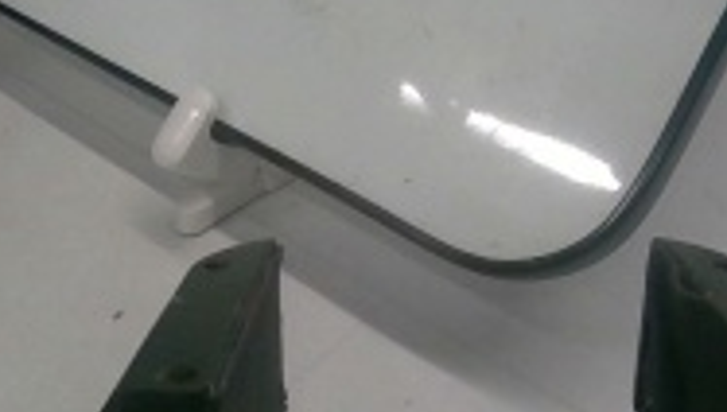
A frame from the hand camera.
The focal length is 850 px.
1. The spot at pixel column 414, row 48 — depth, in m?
Estimated at 0.199 m.
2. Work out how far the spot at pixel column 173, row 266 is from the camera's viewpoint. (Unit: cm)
The spot at pixel column 173, row 266 sits about 22.8 cm away.
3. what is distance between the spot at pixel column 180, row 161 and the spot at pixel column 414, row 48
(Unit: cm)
6.7 cm or so.
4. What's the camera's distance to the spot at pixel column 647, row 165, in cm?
Approximately 16.6 cm.
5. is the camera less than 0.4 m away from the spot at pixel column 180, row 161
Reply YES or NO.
YES
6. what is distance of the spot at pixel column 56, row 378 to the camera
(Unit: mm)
Maybe 200 mm.
